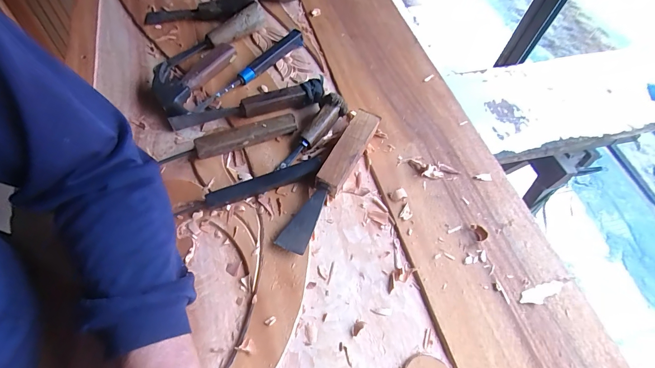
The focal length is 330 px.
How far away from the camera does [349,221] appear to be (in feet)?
1.377

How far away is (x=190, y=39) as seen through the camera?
565mm

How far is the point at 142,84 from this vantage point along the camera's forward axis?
50.3cm

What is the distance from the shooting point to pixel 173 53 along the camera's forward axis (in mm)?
544

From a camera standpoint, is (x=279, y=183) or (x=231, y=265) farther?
(x=279, y=183)

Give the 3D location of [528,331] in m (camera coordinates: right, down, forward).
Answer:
(0.219, 0.161, 0.362)

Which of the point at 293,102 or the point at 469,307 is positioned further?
the point at 293,102

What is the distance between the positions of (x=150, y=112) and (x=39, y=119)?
264mm

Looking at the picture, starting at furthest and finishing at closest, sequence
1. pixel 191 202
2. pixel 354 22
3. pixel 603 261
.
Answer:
pixel 603 261
pixel 354 22
pixel 191 202

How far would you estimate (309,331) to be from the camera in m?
0.350

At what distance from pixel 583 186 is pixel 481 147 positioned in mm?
1381

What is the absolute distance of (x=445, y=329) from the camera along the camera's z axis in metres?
0.356

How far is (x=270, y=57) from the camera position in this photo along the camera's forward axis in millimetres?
539

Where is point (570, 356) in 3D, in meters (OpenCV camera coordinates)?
(0.256, 0.183, 0.350)

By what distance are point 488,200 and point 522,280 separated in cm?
10.7

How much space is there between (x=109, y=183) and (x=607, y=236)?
180.9 cm

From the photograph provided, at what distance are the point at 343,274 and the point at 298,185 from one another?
128mm

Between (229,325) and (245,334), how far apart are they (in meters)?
0.022

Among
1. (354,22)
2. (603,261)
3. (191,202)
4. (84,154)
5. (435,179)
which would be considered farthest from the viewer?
(603,261)

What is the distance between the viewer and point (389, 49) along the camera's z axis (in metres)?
0.597

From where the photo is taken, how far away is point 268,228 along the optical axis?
1.331 feet

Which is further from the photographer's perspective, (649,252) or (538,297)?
(649,252)

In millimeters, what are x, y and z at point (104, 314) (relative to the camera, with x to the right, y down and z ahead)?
(-181, 106, 269)
